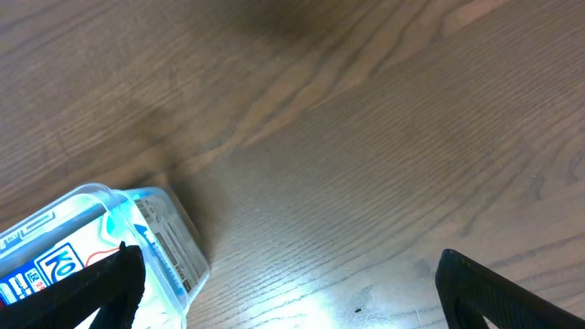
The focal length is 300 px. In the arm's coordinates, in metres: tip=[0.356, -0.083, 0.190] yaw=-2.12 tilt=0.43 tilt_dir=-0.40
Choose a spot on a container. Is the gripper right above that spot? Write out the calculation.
Container: at (51, 237)
Where the gripper would land: (304, 198)
Error right in the picture ≈ -0.239 m
Error up in the picture ≈ -0.037 m
Picture right, in the arm's axes = (cos(yaw), sin(yaw)) = (cos(-2.12), sin(-2.12)) = (-0.522, -0.853)
Picture up, in the arm's axes = (-sin(yaw), cos(yaw)) = (0.853, -0.522)
Move = error right × picture right + error up × picture up = -0.239 × (-0.522, -0.853) + (-0.037) × (0.853, -0.522) = (0.093, 0.223) m
Target = tip + move = (0.356, -0.083) + (0.093, 0.223) = (0.449, 0.140) m
Length of the move = √(0.093² + 0.223²) = 0.242 m
Lined up (within 0.02 m)? 0.242 ≥ 0.02, so no
